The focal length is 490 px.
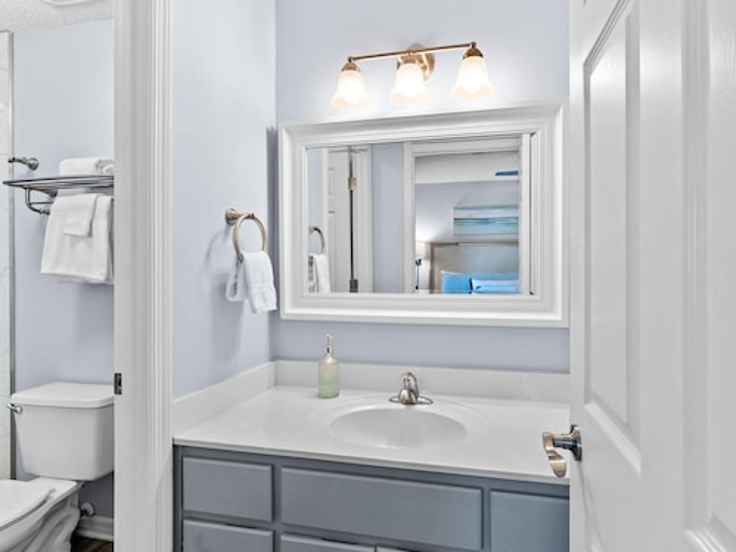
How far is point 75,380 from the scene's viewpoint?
215 cm

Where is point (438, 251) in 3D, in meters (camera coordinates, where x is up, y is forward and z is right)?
(0.09, 1.71, 0.25)

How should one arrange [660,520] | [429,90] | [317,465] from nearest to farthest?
[660,520] → [317,465] → [429,90]

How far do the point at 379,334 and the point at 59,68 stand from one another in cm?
175

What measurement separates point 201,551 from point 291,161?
130 centimetres

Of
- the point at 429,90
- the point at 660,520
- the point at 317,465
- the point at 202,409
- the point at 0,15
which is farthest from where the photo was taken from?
the point at 0,15

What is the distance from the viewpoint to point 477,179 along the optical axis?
5.46ft

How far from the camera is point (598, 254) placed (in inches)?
26.5

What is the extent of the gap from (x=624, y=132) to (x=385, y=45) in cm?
142

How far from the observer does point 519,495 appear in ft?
3.51

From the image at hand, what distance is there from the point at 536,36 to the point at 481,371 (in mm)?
1145

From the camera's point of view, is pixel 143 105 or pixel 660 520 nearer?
pixel 660 520

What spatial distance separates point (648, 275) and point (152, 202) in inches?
46.4

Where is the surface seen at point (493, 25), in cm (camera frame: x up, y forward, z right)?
(86, 164, 43)

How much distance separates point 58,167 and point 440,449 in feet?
6.39

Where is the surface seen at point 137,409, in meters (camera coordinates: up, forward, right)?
(-0.34, 1.29, -0.58)

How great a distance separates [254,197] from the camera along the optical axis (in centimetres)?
178

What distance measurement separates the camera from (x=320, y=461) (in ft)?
4.05

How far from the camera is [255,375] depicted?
176 cm

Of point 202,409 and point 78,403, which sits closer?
point 202,409

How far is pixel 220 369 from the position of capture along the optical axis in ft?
5.19

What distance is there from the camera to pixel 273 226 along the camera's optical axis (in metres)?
1.92
